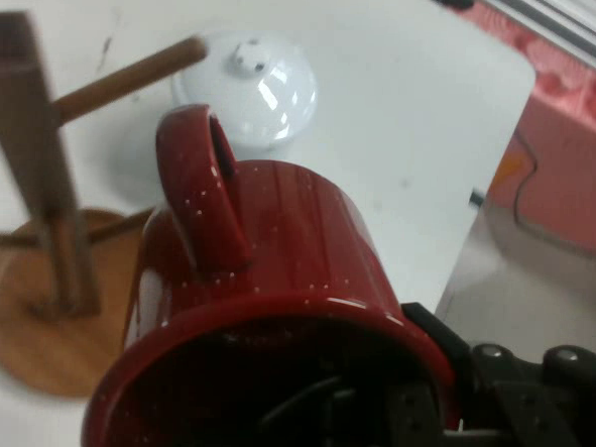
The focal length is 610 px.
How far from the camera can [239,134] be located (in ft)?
1.404

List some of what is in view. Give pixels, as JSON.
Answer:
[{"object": "mug", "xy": [270, 305]}, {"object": "stand", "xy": [38, 235]}]

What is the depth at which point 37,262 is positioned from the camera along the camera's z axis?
0.460m

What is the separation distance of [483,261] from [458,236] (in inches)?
27.80

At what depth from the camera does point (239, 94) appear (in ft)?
1.396

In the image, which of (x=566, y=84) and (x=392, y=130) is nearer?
(x=392, y=130)

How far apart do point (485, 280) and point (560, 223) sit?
208mm

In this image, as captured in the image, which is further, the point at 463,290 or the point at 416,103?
the point at 463,290

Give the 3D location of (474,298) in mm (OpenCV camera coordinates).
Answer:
(348, 148, 1206)

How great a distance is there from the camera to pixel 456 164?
1.990 ft

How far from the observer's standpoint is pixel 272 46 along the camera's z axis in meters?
0.443

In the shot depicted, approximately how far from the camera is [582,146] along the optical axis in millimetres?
1073

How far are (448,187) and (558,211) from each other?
2.472 ft

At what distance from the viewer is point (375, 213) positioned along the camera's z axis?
22.12 inches

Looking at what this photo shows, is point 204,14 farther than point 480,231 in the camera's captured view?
No

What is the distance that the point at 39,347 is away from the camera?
43.8 centimetres

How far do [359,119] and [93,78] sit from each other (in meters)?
0.248

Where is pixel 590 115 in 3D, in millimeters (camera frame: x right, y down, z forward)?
(491, -182, 1031)
